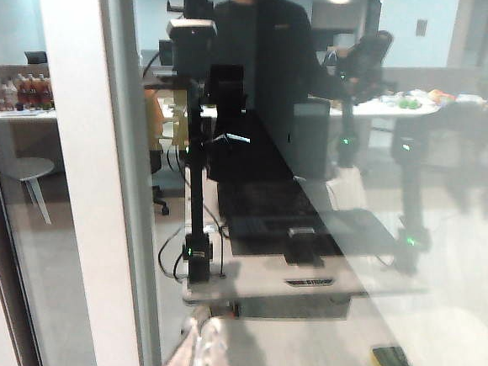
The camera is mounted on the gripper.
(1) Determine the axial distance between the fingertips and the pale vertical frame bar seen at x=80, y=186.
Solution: Approx. 176 mm.
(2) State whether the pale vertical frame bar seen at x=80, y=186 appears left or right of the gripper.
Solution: Left.
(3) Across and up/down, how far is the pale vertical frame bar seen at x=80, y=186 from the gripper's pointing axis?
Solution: 107 mm left and 55 mm down.
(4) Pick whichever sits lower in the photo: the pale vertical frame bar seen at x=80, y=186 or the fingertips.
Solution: The fingertips.
